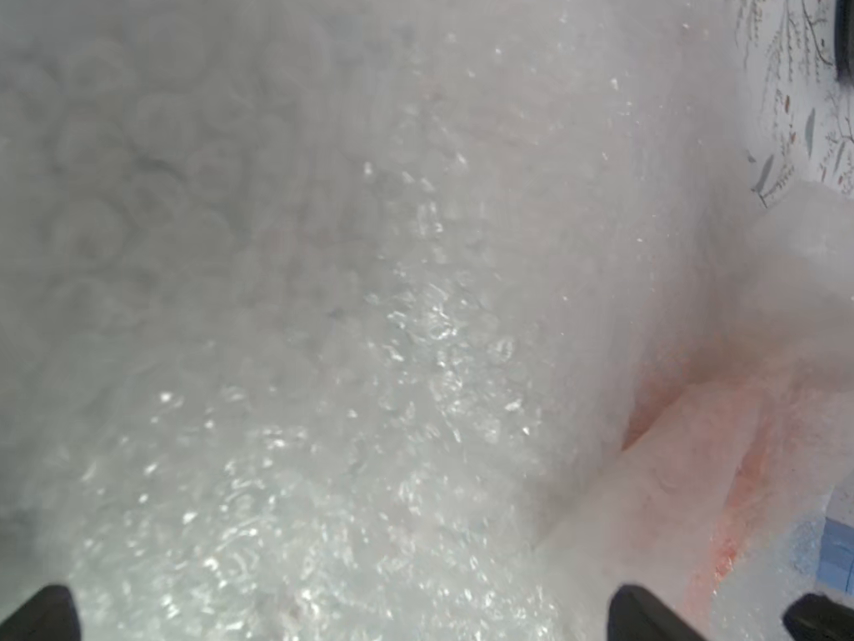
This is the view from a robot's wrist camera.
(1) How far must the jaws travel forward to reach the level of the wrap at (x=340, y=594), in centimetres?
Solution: 3.7
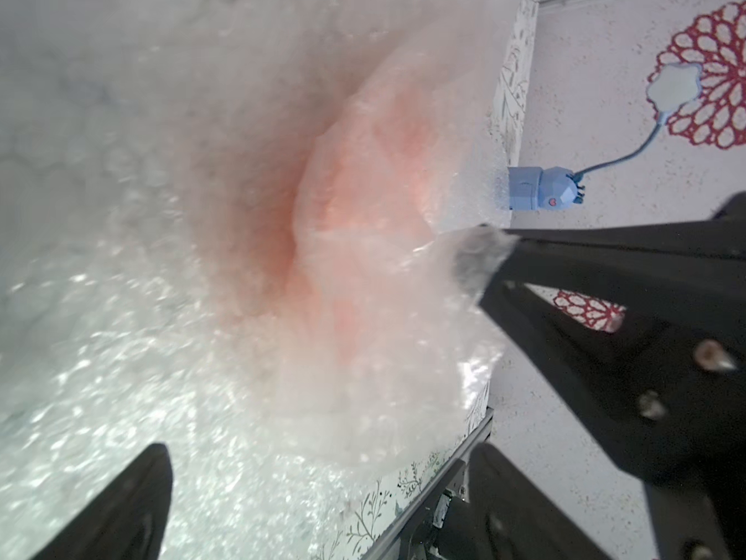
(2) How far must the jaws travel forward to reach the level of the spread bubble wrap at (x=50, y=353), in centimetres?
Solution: 2.4
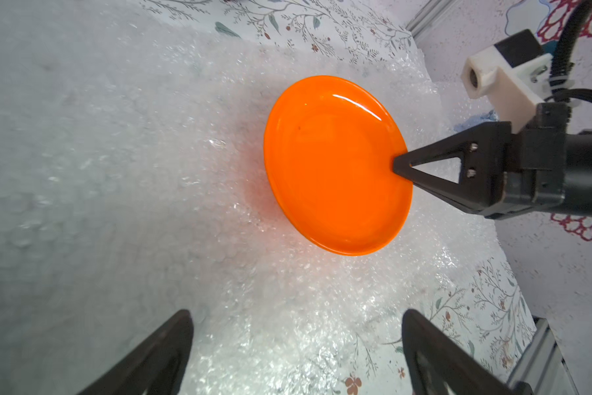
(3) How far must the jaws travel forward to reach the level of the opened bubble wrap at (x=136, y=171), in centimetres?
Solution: 9.2
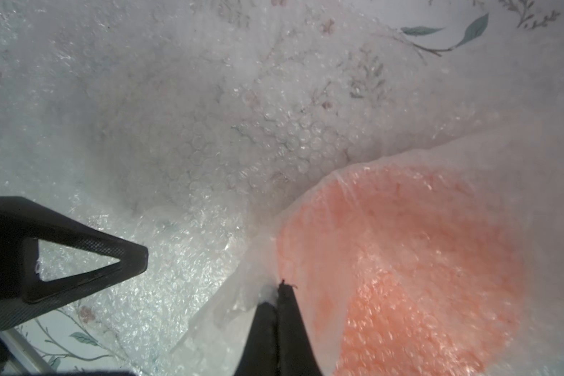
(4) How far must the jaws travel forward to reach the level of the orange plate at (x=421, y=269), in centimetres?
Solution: 5.9
